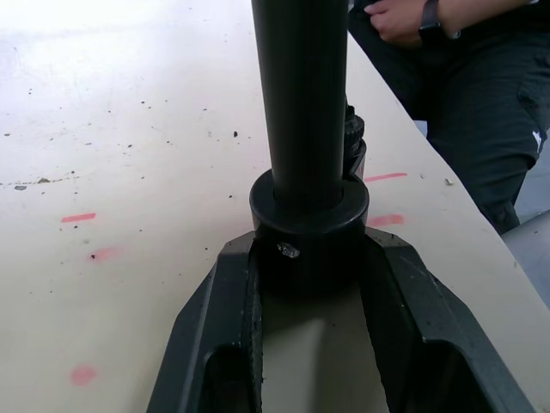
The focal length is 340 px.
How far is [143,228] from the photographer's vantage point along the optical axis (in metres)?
0.124

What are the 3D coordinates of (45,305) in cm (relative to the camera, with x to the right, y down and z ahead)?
(-7.3, 3.2, 10.5)

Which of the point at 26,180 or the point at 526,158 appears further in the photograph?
the point at 526,158

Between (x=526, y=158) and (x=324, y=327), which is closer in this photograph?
(x=324, y=327)

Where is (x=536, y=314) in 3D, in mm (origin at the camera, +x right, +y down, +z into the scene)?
(76, 32, 97)

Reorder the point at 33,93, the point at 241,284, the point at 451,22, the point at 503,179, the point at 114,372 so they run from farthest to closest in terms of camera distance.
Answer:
the point at 451,22
the point at 503,179
the point at 33,93
the point at 114,372
the point at 241,284

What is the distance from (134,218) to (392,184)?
0.102m

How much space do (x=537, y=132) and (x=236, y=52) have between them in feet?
1.378

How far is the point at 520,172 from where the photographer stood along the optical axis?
42.0 cm

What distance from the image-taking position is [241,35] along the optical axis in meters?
0.234

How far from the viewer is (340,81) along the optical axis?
0.064 meters

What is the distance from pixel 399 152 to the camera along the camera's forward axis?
149 millimetres

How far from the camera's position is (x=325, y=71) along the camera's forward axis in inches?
2.41

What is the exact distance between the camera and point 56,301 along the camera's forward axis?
106 mm

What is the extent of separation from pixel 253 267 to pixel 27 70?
228mm

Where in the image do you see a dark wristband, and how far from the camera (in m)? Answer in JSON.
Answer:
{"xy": [430, 19], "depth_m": 0.546}

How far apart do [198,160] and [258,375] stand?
4.00 inches

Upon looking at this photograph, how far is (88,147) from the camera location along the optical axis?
0.159 meters
